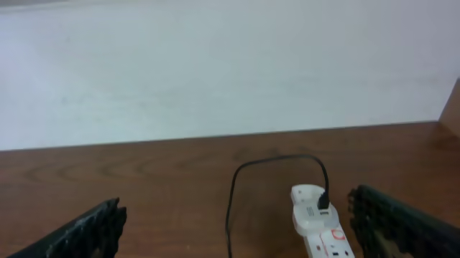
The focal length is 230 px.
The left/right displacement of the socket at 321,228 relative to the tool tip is 0.15 m right.
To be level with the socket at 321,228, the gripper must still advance 0.20 m.
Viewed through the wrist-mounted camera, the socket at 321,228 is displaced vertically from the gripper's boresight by 0.23 m down.
